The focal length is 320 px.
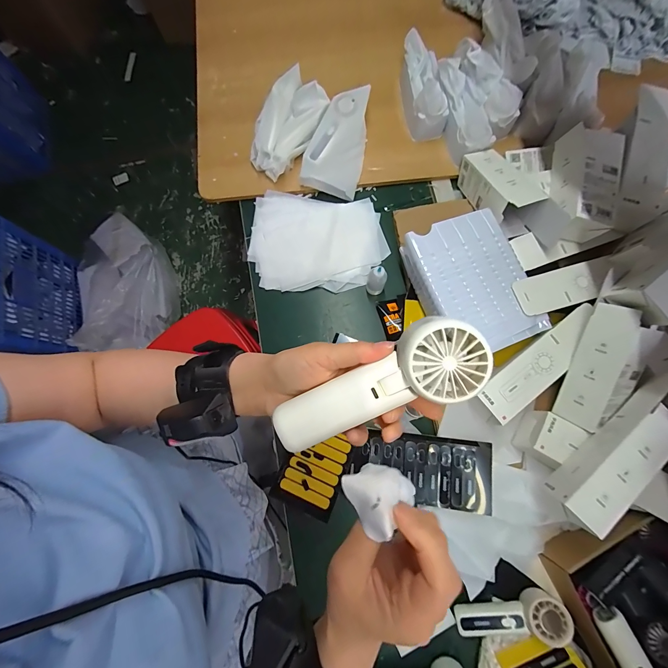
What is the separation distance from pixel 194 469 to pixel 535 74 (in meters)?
0.928

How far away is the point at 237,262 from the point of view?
1.369 m

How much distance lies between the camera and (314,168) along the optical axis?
63.9cm

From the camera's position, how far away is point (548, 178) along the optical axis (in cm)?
57.6

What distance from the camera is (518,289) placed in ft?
1.699

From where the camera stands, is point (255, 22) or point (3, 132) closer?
point (255, 22)

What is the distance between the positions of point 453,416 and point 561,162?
0.480 m

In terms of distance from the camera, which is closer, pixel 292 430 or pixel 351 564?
pixel 351 564

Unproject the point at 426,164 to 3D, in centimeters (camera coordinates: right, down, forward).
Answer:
(19.6, -35.9, 67.4)

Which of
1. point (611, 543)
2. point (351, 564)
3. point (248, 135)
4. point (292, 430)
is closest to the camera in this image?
point (351, 564)

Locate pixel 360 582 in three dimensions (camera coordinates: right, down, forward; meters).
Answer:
(0.016, 0.149, 0.190)

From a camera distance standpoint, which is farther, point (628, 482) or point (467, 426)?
point (467, 426)

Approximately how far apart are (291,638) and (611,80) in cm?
112.3

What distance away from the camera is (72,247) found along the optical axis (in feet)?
4.578

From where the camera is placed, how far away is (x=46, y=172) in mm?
1403

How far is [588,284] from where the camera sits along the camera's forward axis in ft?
1.720

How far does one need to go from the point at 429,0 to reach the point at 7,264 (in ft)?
4.692

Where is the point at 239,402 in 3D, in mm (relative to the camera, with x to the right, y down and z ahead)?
(-82, 59, 275)

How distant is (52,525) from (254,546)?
31.0 centimetres

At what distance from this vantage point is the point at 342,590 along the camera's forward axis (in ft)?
0.642

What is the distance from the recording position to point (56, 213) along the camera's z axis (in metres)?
1.415

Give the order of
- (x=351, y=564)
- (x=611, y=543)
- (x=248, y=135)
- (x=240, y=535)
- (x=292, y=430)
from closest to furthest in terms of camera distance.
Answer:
1. (x=351, y=564)
2. (x=292, y=430)
3. (x=240, y=535)
4. (x=611, y=543)
5. (x=248, y=135)

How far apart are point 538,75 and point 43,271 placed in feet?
5.211
